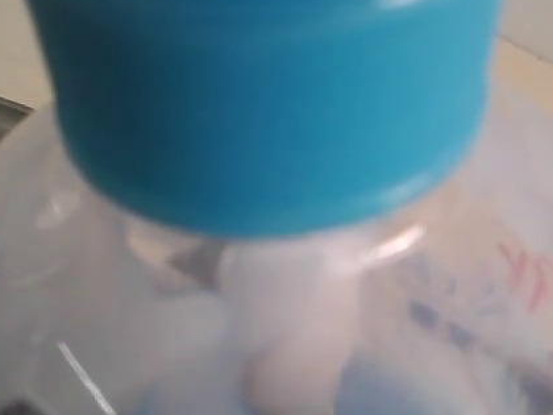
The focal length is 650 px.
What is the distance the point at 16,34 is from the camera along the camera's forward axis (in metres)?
0.335

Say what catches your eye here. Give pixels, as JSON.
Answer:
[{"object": "blue collar", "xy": [269, 50]}]

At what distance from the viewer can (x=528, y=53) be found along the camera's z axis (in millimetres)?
458

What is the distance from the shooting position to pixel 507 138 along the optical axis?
0.381m

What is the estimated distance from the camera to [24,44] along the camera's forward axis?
1.091 ft

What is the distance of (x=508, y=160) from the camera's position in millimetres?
366

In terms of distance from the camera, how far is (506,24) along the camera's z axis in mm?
464
